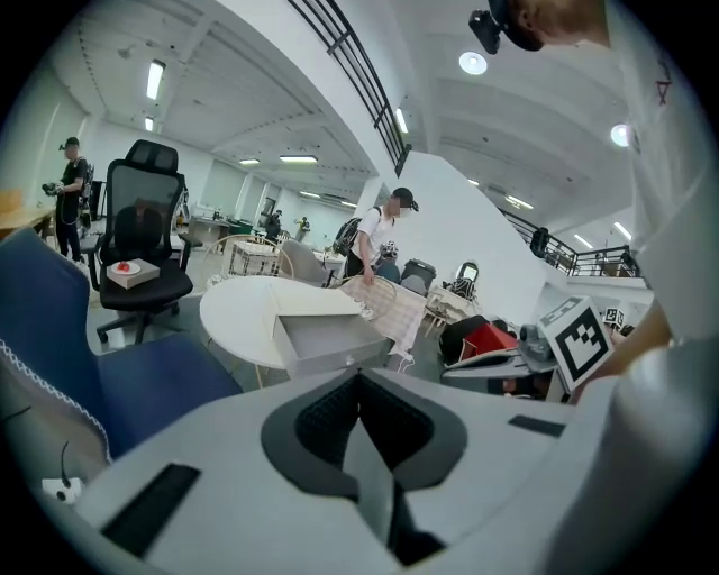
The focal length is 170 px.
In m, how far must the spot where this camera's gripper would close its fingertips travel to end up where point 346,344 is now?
0.338

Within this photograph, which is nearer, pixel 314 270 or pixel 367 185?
pixel 314 270

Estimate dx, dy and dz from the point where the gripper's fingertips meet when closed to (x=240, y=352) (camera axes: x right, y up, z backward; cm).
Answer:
(-22.8, -7.3, -16.3)

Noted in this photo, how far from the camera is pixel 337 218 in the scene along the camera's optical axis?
5616 mm

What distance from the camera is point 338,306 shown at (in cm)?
47.1

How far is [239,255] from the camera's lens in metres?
1.651

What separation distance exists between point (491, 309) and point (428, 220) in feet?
7.807

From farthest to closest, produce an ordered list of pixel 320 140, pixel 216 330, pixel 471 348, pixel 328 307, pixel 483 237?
pixel 483 237
pixel 320 140
pixel 471 348
pixel 328 307
pixel 216 330

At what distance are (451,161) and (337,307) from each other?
27.207 ft

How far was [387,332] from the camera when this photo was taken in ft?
4.553

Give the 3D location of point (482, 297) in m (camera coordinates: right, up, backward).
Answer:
(2.654, -0.244, -3.133)

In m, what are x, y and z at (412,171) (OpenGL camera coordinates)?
(1.347, 2.791, -3.575)

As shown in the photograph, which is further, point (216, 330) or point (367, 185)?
point (367, 185)

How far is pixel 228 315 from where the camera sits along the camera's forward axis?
13.84 inches

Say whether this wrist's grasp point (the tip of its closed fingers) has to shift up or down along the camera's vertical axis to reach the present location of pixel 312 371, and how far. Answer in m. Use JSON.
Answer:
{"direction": "down", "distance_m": 0.101}

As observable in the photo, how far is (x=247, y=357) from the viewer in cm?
26.9

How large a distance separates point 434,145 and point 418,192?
10.807 ft

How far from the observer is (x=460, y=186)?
10.374 feet

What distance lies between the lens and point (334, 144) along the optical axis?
2.710m

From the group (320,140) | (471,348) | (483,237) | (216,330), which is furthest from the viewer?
(483,237)

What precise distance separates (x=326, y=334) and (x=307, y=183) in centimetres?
614.8

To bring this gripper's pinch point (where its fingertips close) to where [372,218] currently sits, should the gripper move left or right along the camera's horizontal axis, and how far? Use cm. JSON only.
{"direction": "right", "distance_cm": 12.1}

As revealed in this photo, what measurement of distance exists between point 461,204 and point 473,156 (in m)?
3.974

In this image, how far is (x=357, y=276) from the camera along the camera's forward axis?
148.9 cm

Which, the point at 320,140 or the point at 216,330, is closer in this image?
the point at 216,330

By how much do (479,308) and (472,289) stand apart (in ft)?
1.310

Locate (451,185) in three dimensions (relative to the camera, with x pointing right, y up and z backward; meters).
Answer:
(2.115, 2.262, -3.238)
